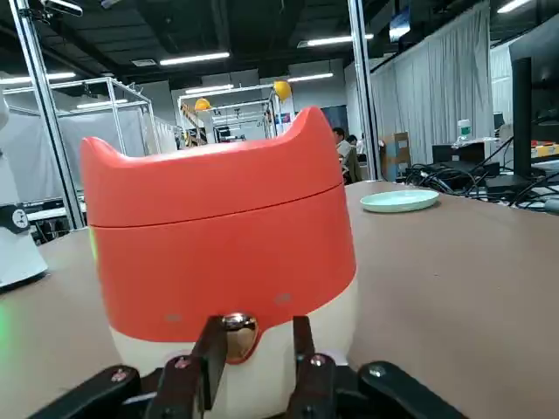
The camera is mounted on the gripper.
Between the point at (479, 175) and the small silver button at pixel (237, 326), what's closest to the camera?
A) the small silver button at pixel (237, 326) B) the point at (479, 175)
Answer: A) the small silver button at pixel (237, 326)
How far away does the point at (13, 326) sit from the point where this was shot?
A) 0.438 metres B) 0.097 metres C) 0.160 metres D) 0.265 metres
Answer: A) 0.438 metres
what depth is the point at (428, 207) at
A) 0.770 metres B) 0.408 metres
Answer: A) 0.770 metres
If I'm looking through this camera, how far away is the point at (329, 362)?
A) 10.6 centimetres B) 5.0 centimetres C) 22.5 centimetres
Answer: A) 10.6 centimetres
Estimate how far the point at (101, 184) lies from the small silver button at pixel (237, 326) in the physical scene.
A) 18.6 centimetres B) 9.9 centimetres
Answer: B) 9.9 centimetres
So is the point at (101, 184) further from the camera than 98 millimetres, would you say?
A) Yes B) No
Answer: A) Yes
